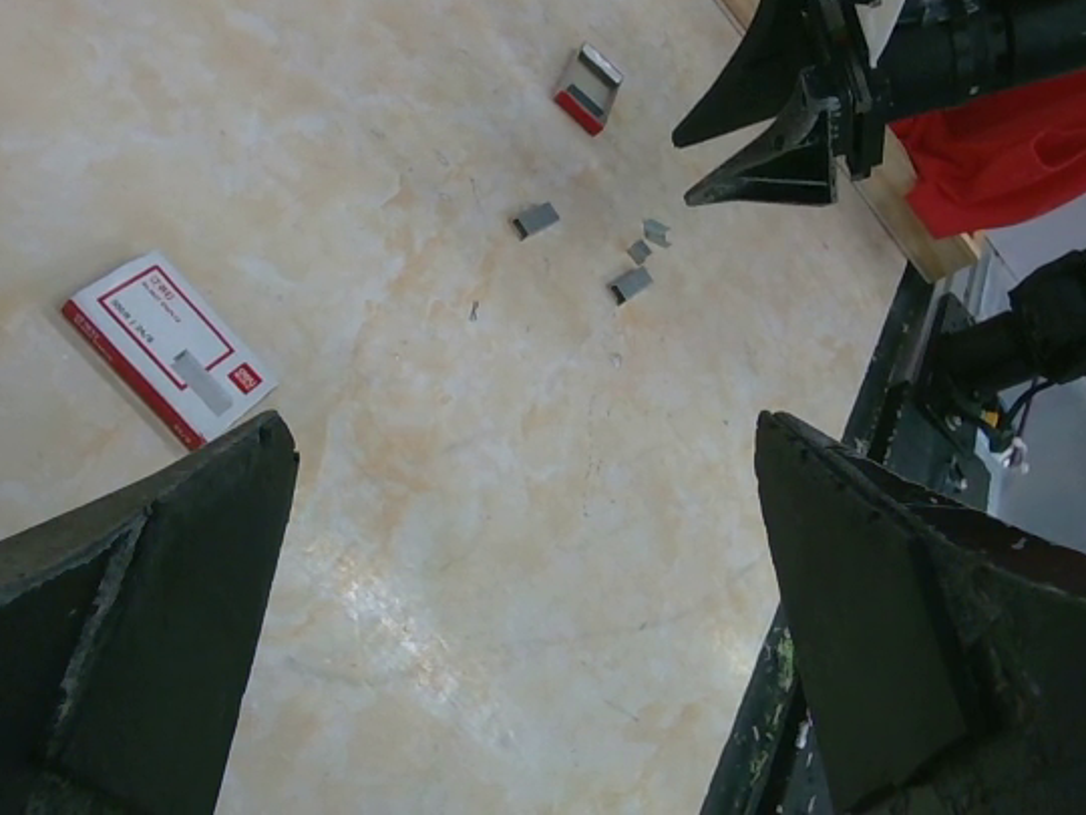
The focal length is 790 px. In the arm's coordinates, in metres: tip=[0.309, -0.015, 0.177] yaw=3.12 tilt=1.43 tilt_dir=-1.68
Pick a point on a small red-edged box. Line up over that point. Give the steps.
Small red-edged box: pixel (588, 85)
Where the gripper would land: (269, 598)
Gap right in the picture ≈ 0.161 m
Gap up in the picture ≈ 0.364 m
Picture right, in the arm's axes = (cos(yaw), sin(yaw)) = (cos(3.12), sin(3.12)) = (-1.000, 0.022)
Picture up, in the arm's axes = (-sin(yaw), cos(yaw)) = (-0.022, -1.000)
Move = gap right × picture right + gap up × picture up = 0.161 × (-1.000, 0.022) + 0.364 × (-0.022, -1.000) = (-0.169, -0.360) m
Goal = tip + move = (0.309, -0.015) + (-0.169, -0.360) = (0.140, -0.375) m
Length of the move = √((-0.169)² + (-0.360)²) = 0.398 m
Lined up already (within 0.02 m)? 0.398 ≥ 0.02, so no
